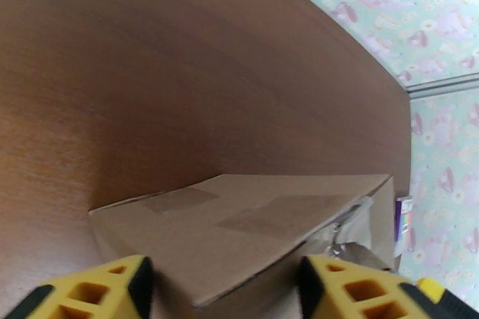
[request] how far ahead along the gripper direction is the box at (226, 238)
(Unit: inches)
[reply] Close to 0.7 in.
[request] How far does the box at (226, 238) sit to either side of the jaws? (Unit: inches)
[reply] 0.1 in left, approximately.
